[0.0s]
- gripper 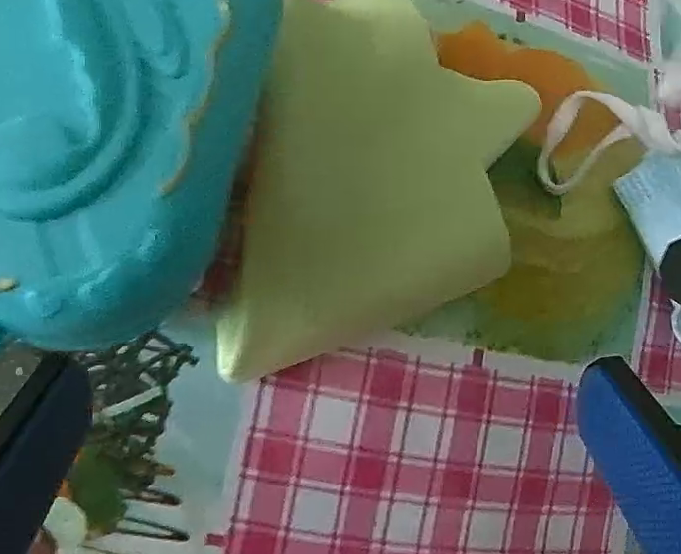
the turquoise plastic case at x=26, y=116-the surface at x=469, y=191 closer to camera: the turquoise plastic case at x=26, y=116
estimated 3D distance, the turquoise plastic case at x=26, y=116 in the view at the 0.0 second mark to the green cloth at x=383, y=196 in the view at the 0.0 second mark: 8.6cm
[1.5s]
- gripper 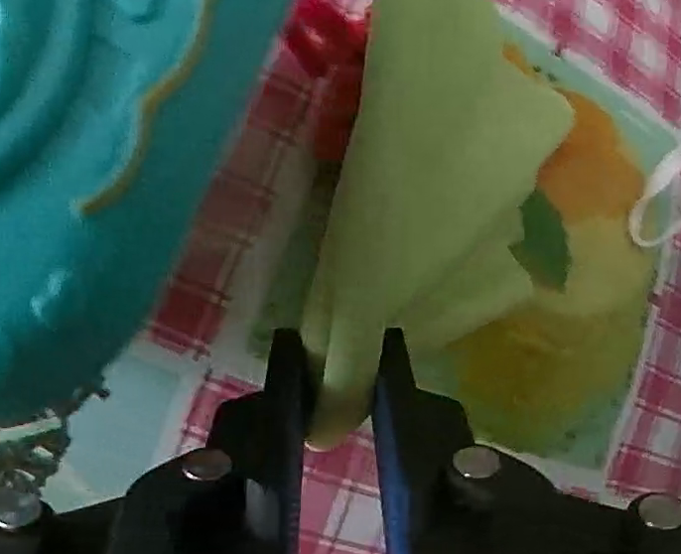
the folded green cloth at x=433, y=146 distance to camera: 11.7cm
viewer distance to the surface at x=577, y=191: 16.6cm
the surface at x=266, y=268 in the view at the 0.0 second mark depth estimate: 13.5cm
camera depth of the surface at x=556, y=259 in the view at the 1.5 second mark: 16.1cm
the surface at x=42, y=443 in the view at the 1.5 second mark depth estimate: 11.7cm
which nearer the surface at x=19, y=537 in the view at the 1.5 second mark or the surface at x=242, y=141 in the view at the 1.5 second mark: the surface at x=19, y=537 in the view at the 1.5 second mark
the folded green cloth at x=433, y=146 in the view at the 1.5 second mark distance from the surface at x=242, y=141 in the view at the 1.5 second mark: 4.6cm
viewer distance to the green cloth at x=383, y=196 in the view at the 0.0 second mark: 14.1cm
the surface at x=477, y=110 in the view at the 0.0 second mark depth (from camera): 15.3cm
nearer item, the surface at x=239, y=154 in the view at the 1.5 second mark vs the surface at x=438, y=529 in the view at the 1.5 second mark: the surface at x=438, y=529 in the view at the 1.5 second mark
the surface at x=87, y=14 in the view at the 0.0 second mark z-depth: 7.8cm
